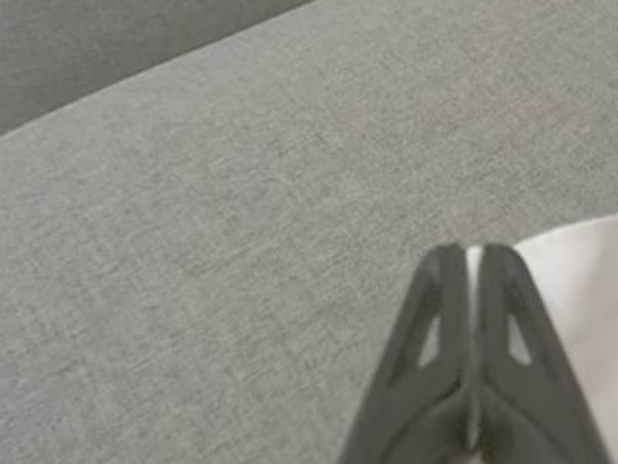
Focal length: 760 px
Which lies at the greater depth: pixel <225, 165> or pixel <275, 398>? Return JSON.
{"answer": "pixel <225, 165>"}
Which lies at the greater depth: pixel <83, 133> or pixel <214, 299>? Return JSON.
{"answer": "pixel <83, 133>"}
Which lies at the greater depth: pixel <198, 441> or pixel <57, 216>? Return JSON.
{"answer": "pixel <57, 216>"}
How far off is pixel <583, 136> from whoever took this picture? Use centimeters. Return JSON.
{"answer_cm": 20.5}
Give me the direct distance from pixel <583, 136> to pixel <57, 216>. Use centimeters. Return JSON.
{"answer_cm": 14.6}
